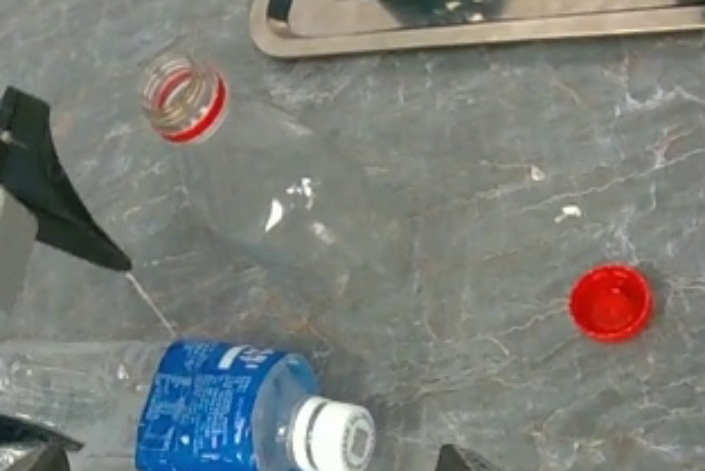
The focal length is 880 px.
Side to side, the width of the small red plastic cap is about 0.032 meters.
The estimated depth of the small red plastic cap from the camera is 0.351 meters.
